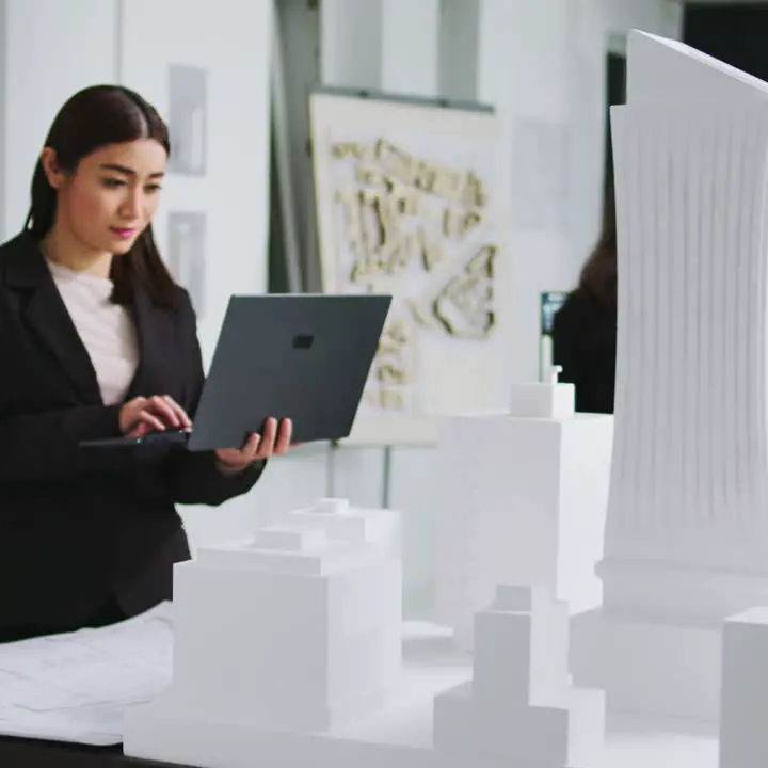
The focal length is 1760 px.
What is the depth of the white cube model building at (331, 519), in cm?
175.9
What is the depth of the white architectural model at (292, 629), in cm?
156.8
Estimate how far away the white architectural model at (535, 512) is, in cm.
193.2
